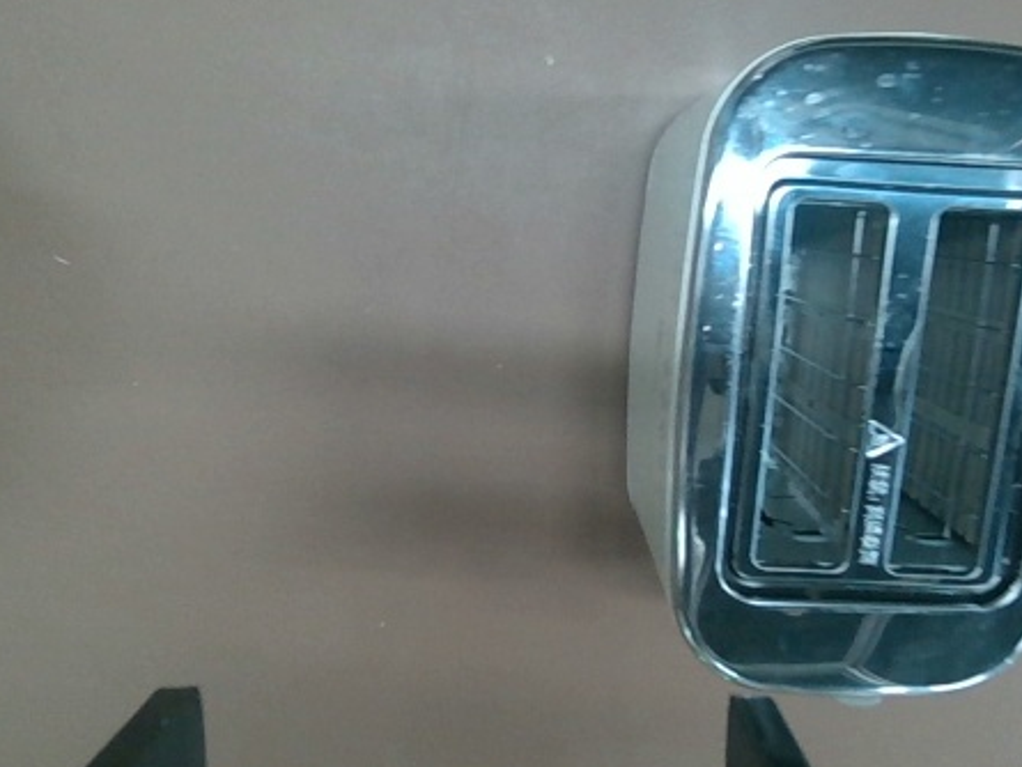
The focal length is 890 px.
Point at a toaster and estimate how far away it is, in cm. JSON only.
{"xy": [892, 412], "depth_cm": 33.1}
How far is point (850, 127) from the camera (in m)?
0.306
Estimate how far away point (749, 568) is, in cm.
34.0
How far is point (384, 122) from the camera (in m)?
0.484
